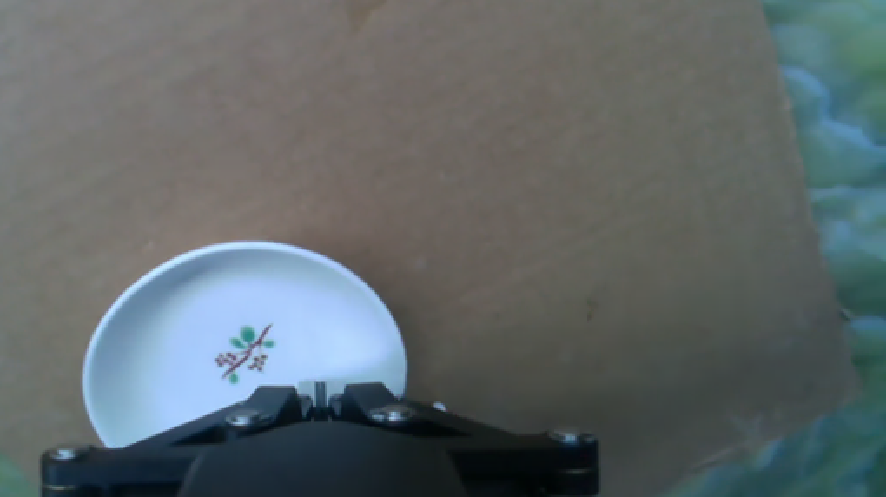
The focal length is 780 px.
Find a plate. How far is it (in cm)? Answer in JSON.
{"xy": [251, 315], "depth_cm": 25.1}
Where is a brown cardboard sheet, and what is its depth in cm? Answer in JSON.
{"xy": [421, 73], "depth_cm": 23.3}
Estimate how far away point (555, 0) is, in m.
0.228
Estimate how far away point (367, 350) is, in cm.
25.4
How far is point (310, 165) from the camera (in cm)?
24.2
